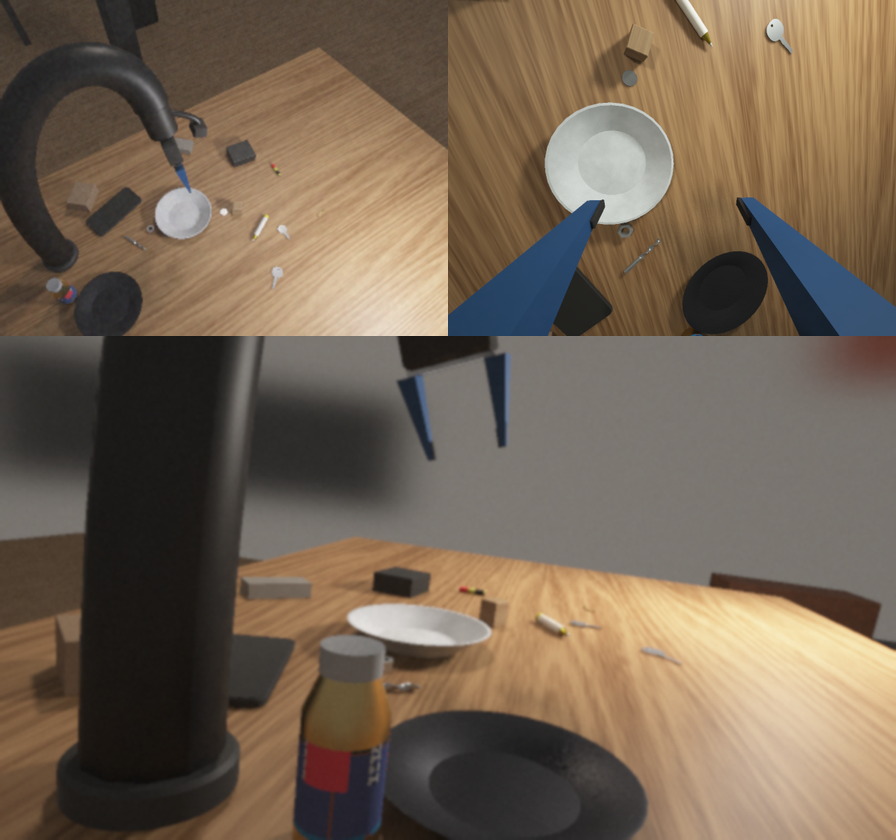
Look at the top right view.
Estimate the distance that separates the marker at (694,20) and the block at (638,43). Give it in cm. About 8.8 cm.
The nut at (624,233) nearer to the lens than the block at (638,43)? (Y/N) N
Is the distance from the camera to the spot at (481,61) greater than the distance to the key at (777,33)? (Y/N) N
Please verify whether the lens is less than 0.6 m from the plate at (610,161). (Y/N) Y
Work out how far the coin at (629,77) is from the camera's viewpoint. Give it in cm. Roughly 30.5 cm.
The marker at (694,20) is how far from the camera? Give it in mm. About 302 mm from the camera.
